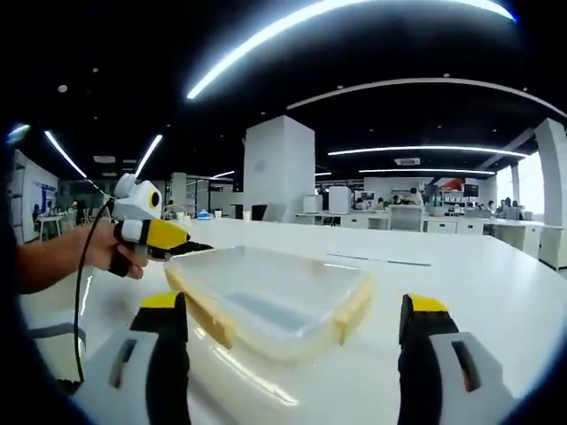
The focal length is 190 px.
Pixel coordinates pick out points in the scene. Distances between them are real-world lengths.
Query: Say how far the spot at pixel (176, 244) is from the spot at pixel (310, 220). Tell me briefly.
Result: Roughly 9.5 feet.
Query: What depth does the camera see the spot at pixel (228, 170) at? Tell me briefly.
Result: 15.8 feet or so.
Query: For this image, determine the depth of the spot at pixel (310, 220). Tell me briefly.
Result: Roughly 10.0 feet from the viewpoint.
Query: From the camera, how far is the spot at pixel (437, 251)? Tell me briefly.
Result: Depth: 1.6 feet.
